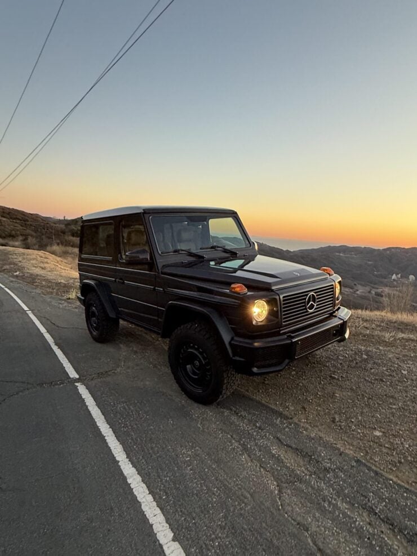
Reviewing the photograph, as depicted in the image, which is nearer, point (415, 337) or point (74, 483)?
point (74, 483)

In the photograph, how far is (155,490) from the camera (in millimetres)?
2293

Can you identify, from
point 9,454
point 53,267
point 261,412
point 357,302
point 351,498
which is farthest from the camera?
point 357,302

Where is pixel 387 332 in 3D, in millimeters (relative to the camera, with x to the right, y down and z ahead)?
(3424, 1046, 5922)

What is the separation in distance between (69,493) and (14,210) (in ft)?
254

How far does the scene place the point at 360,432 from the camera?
291 centimetres

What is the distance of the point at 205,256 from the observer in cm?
419

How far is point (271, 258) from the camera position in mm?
4641

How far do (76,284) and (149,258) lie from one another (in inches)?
354

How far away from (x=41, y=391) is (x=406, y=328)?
6645mm

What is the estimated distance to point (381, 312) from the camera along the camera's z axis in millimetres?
9070

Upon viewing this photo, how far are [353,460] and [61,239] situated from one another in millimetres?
45836

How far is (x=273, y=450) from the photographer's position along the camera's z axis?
268 cm

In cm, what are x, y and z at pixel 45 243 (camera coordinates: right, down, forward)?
(-2032, -435, 3853)

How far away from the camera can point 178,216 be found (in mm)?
4273

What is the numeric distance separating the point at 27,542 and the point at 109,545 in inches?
20.0

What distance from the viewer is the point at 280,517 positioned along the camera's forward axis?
2057 mm

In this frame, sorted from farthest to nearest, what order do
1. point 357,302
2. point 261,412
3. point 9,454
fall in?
point 357,302
point 261,412
point 9,454

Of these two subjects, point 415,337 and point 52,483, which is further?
point 415,337

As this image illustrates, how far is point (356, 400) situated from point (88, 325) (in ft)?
14.6

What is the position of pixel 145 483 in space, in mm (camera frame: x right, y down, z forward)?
(-479, 1567, 2357)

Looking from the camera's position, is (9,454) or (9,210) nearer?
(9,454)

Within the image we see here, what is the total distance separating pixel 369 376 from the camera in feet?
13.1
